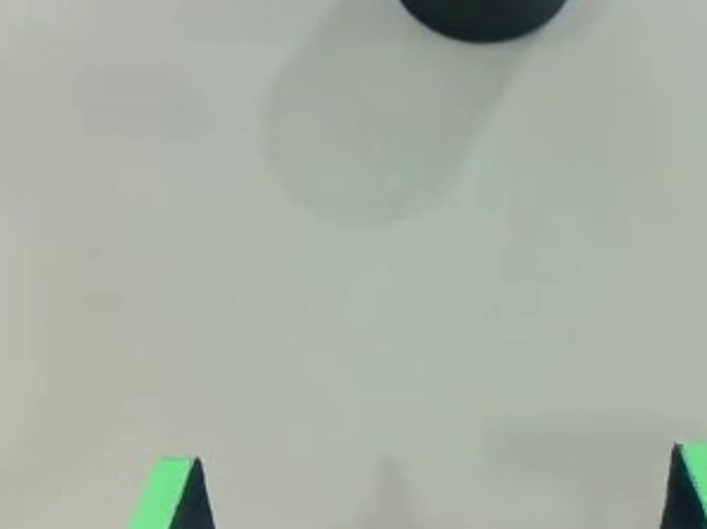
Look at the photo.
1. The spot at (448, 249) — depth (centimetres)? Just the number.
33.8
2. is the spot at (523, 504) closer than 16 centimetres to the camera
No.
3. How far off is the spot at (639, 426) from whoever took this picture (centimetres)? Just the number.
32.0
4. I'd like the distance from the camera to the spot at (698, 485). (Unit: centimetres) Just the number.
11.9
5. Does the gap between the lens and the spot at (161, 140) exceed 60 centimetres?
No.
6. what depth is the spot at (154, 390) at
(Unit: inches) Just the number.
13.5
